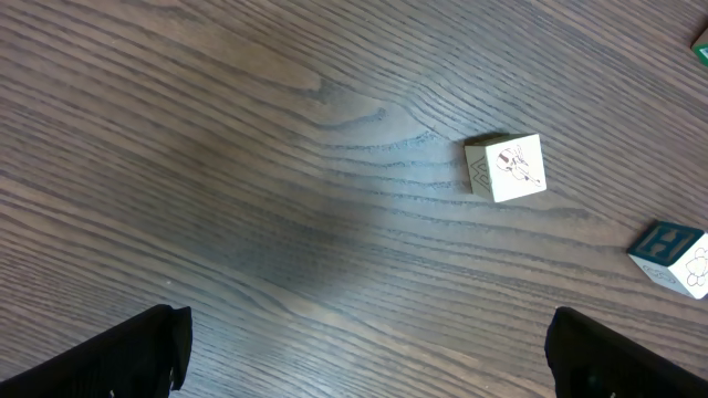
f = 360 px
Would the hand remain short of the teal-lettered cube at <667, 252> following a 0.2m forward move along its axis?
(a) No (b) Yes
a
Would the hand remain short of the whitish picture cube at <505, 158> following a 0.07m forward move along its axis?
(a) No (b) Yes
b
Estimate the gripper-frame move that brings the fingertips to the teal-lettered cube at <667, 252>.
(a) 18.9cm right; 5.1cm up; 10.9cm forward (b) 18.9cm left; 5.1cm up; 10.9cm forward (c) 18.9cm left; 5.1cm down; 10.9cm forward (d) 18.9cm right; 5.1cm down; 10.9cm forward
d
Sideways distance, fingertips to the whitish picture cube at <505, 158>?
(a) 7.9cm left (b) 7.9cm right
b
